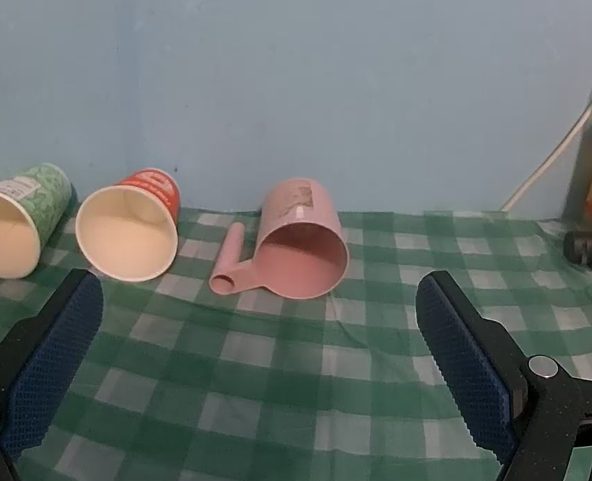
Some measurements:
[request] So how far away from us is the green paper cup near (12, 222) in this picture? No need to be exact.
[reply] 36 cm
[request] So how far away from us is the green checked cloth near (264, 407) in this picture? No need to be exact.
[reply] 26 cm
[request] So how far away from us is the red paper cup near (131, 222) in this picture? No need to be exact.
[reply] 37 cm
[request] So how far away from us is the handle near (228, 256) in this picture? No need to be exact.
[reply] 36 cm
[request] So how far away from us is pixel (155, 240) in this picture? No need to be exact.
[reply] 37 cm
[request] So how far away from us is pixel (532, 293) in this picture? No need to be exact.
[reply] 36 cm
